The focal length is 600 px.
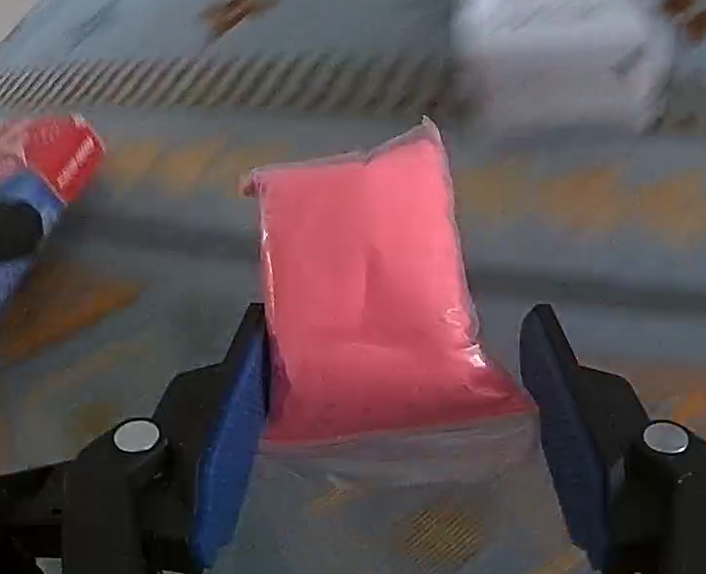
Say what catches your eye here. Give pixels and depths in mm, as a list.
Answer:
- card box [34, 167]: 186 mm

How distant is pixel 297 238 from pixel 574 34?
0.09 m

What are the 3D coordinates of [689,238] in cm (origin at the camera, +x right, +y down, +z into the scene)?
(8.8, -1.0, 14.1)

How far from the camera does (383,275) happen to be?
11.3 cm

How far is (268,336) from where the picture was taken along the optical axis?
11.4 cm

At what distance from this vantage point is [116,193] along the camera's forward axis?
20.7cm

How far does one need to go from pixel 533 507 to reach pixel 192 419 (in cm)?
7.5

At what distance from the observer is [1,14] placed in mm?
1388

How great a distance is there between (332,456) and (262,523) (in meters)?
0.03

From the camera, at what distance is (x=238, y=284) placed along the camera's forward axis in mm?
173

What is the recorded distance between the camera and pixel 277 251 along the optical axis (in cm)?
11.8

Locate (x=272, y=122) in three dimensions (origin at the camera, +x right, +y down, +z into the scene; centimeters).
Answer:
(-2.9, -5.7, 20.6)

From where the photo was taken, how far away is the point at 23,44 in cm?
30.5

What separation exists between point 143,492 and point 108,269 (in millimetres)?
130

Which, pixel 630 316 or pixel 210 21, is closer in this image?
pixel 630 316

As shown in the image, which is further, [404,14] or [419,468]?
[404,14]

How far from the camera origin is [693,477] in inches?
2.67

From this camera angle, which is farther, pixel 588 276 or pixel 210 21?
pixel 210 21
